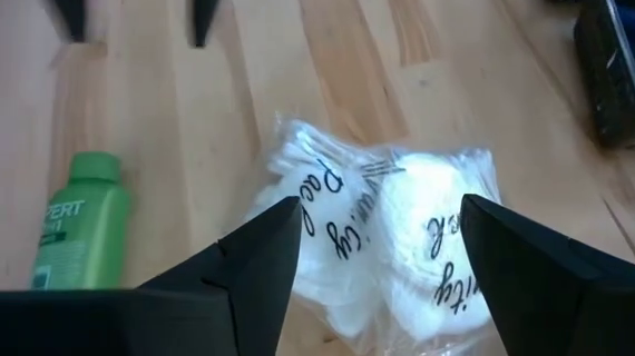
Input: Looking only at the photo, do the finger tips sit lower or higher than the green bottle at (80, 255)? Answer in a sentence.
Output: In the photo, the finger tips appear higher than the green bottle at (80, 255).
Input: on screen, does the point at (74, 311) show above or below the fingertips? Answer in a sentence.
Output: The point at (74, 311) appears below the fingertips in the image.
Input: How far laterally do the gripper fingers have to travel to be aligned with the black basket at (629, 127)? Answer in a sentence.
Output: It's 12.4 cm to the right.
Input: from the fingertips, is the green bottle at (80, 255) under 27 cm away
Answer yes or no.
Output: yes
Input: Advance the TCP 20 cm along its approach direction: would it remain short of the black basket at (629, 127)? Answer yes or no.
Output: no
